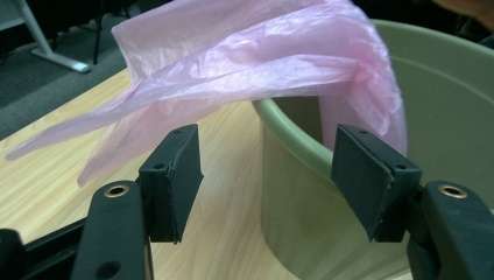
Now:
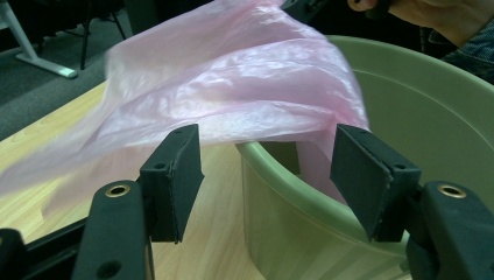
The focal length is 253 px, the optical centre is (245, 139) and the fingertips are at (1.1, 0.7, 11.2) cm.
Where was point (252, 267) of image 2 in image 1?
[268, 253]
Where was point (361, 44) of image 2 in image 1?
[389, 27]
